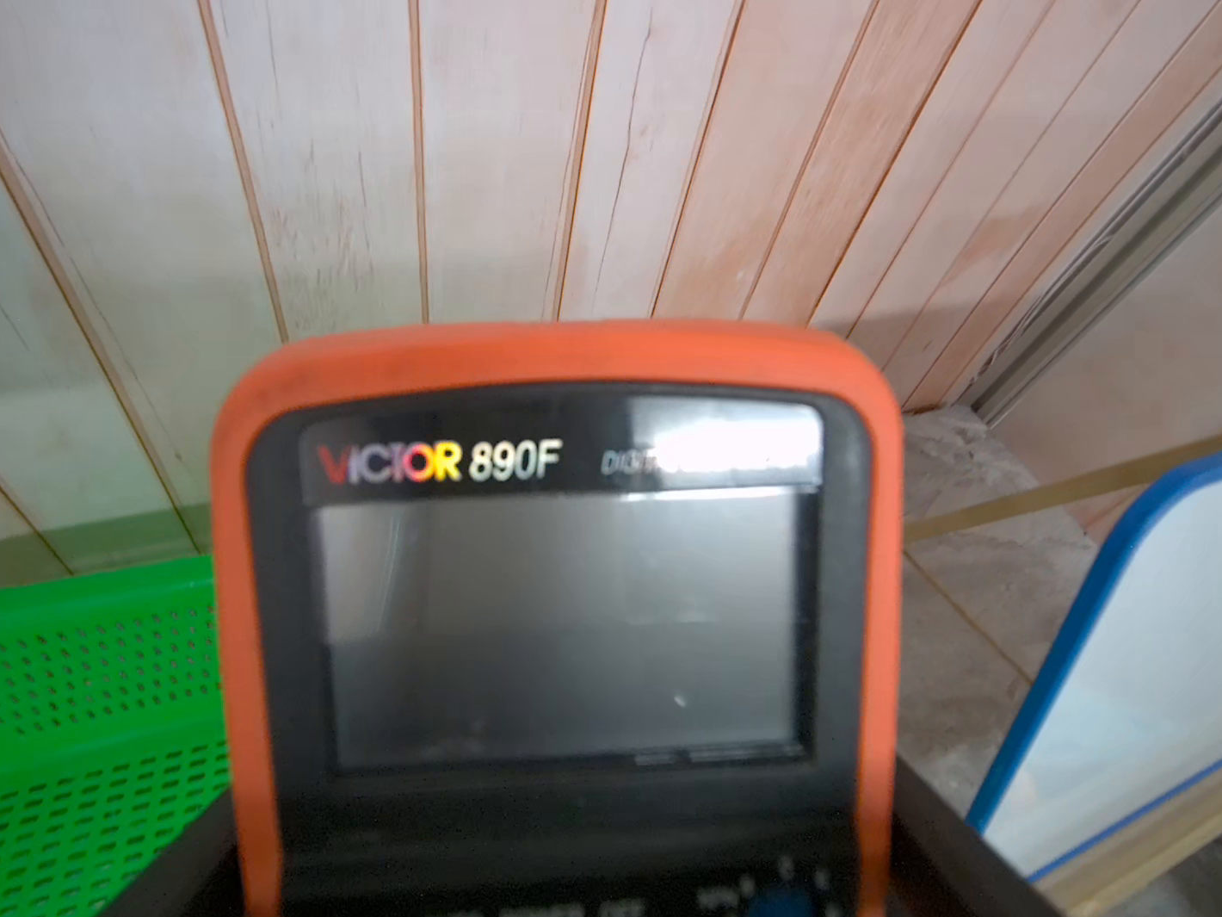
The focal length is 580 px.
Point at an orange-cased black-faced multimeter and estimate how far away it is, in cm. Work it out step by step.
Pixel: (558, 537)
Opposite edges: (219, 622), (898, 622)
Size in the image = 898 − 219 = 679 px
True size ≈ 7.1 cm
Depth = focal length × true size ÷ size in the image = 580 × 7.1 ÷ 679 = 6.1 cm
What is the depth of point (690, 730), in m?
0.061
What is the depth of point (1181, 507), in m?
0.146
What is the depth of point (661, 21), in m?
0.240
